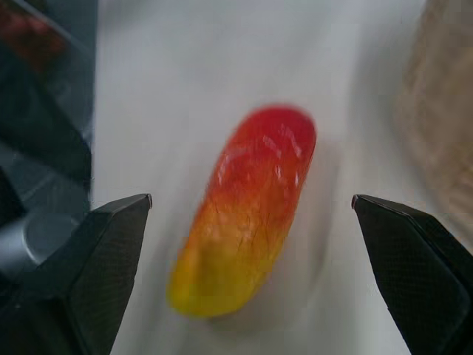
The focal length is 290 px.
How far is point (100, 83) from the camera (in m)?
0.307
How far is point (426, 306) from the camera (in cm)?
6.5
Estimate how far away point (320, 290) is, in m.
0.149
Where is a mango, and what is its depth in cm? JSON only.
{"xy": [247, 207], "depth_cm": 13.2}
